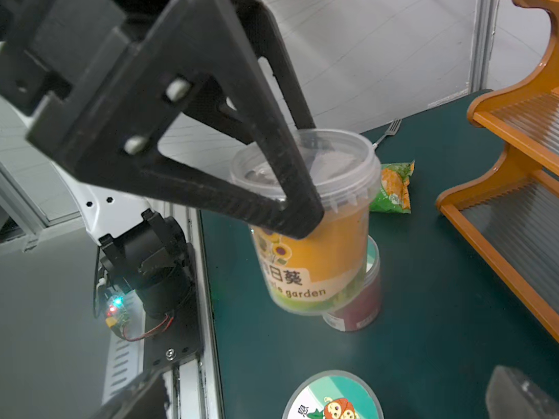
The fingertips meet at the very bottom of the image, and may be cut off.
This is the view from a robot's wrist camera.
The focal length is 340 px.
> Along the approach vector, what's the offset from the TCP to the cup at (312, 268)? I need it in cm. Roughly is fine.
6
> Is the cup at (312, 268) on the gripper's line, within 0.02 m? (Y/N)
Y.
